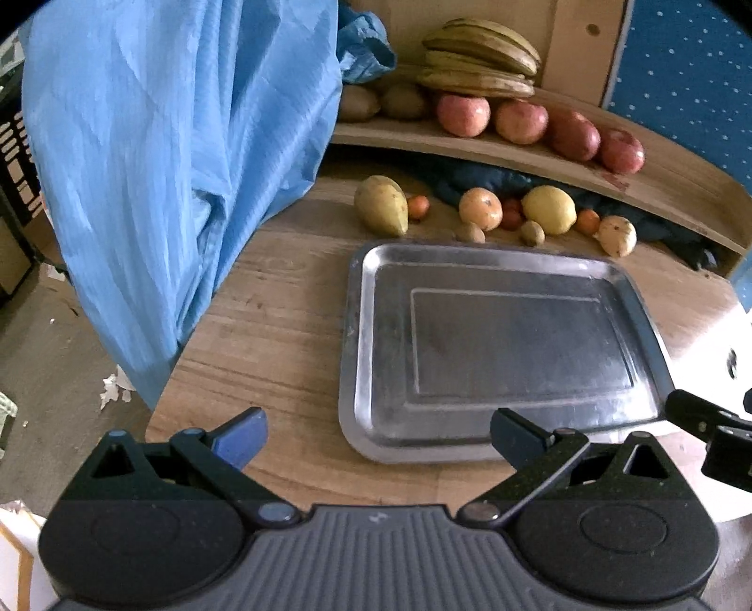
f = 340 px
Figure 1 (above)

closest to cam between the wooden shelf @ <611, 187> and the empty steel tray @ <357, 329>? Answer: the empty steel tray
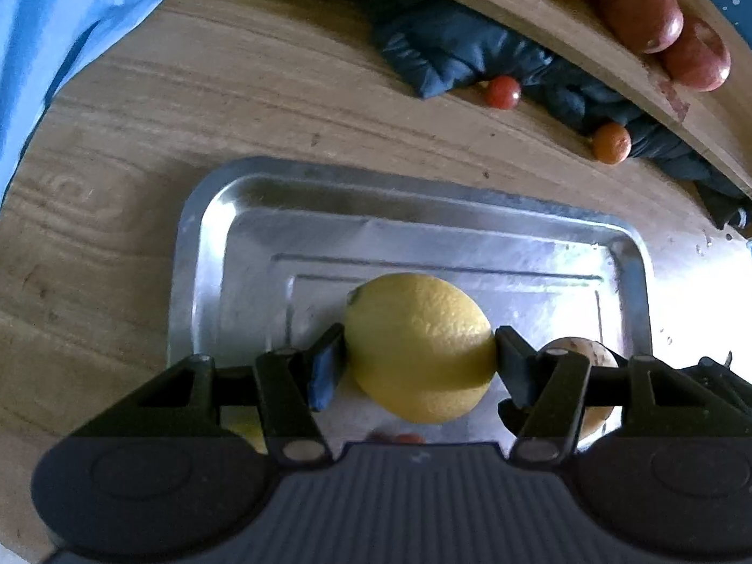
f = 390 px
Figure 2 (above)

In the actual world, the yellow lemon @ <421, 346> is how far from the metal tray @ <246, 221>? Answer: about 11.0 cm
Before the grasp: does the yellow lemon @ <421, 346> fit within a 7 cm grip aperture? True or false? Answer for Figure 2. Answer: true
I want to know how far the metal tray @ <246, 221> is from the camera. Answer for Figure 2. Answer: about 17.8 cm
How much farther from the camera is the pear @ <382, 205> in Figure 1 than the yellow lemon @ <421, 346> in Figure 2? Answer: 19.2 cm
